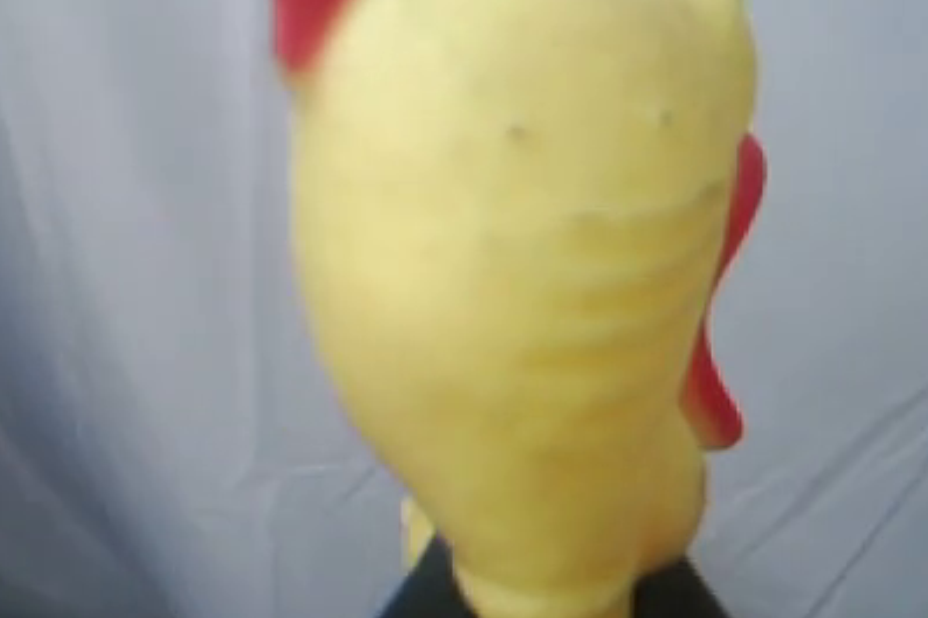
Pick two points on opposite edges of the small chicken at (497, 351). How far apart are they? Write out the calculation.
Physical size ≈ 3.2 cm
Opposite edges: (324, 368), (704, 332)
Size in the image = √((704 − 324)² + (368 − 332)²) = 382 px
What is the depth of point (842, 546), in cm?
47.3
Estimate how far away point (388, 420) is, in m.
0.091
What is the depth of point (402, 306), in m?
0.086
